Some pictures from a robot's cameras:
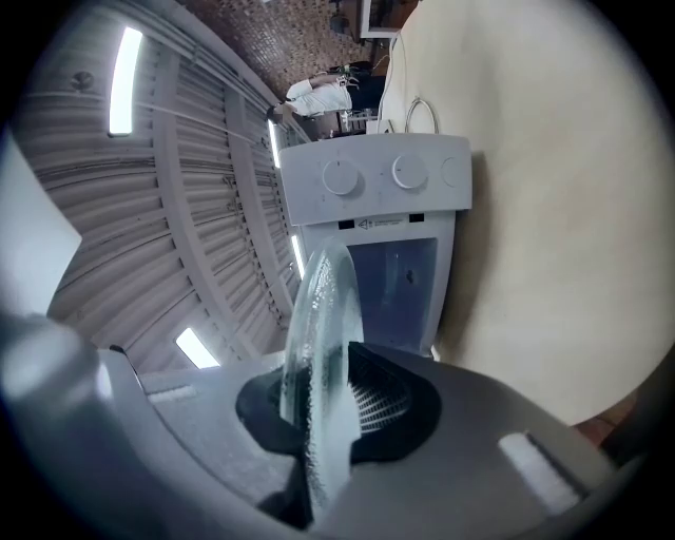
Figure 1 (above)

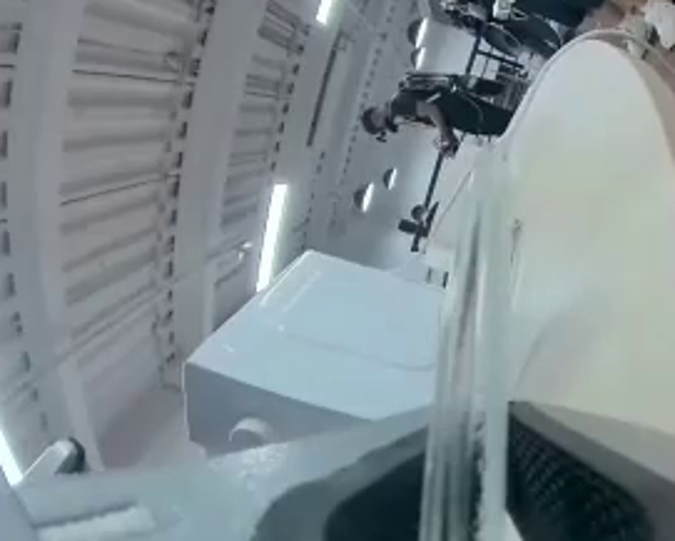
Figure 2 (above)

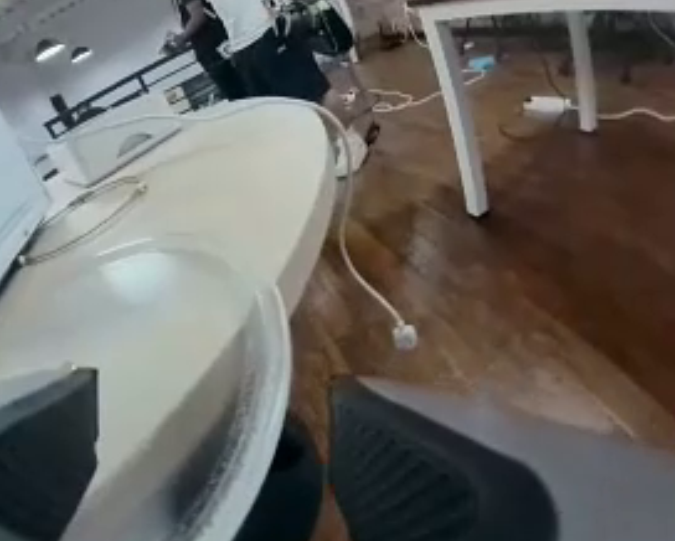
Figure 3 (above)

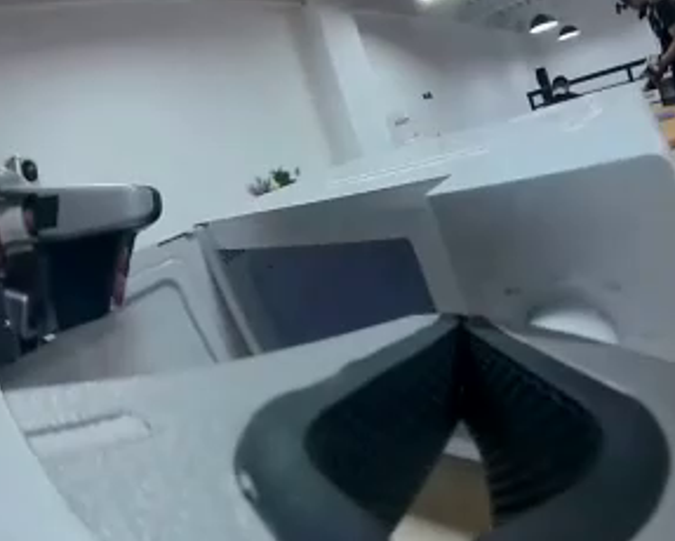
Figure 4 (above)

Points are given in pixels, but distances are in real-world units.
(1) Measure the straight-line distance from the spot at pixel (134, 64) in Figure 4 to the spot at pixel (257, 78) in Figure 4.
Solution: 0.99 meters
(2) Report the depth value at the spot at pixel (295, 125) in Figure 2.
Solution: 4.54 meters
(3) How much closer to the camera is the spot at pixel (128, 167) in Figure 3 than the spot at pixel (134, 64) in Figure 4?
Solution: 1.77 meters
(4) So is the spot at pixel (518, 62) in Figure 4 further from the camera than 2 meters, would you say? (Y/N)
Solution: Y
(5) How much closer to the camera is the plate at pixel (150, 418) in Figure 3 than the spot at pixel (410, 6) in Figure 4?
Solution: 3.51 meters
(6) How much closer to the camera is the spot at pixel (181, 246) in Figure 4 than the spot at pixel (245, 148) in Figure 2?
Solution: 3.65 meters
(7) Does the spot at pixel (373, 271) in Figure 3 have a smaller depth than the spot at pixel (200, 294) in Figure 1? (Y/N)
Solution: Y
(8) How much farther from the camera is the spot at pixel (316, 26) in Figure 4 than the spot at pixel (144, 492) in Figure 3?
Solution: 2.78 meters
